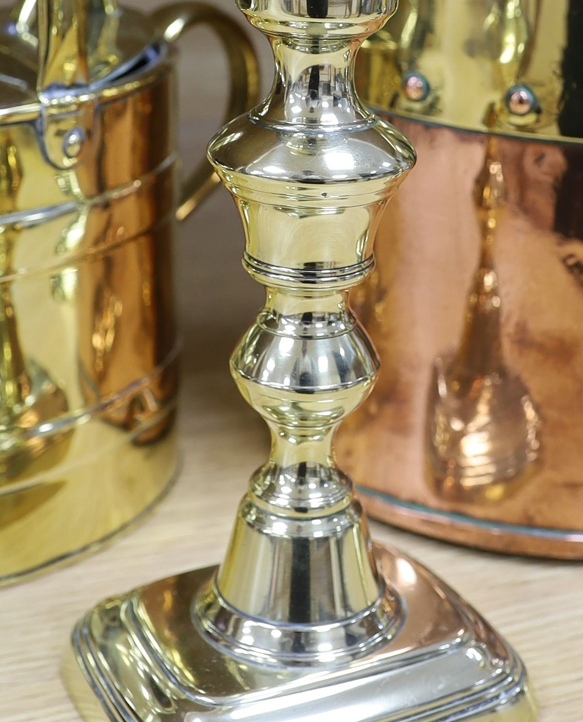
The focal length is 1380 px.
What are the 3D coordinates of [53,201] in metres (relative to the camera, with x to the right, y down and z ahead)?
(-0.08, -0.05, 0.46)

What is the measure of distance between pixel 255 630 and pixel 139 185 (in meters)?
0.17

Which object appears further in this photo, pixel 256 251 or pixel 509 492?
pixel 509 492

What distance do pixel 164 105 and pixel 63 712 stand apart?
215 millimetres

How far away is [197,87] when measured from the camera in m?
0.91

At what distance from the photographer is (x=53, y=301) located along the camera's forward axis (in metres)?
0.47

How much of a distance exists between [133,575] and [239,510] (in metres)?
0.10

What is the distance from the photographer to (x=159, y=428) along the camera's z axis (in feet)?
1.79

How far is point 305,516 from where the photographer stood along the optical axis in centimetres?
42

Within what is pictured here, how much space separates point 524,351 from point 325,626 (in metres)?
0.13

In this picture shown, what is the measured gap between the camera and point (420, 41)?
46 cm

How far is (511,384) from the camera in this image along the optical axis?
0.49 meters

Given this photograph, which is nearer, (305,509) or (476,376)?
(305,509)

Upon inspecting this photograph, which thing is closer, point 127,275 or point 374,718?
point 374,718

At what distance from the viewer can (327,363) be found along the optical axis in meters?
0.40

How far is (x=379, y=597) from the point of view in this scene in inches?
17.2

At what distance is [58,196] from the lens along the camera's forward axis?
1.50ft

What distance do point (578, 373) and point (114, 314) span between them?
17cm

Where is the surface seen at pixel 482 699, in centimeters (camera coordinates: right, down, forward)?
(6, 10, 42)

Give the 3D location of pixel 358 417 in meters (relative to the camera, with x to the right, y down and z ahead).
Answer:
(0.03, 0.02, 0.53)

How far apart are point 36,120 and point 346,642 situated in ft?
0.63
